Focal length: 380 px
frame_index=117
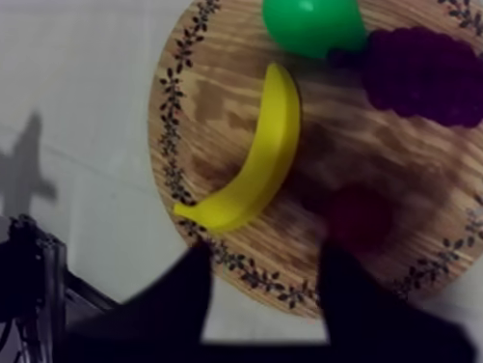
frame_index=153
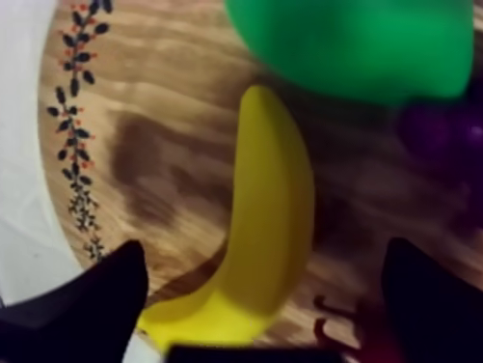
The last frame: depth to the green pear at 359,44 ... 75 mm
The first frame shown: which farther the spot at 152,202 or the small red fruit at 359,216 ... The spot at 152,202
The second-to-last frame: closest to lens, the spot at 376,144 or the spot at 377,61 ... The spot at 377,61
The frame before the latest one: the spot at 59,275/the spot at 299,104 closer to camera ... The spot at 299,104
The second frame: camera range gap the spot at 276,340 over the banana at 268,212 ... 67 mm
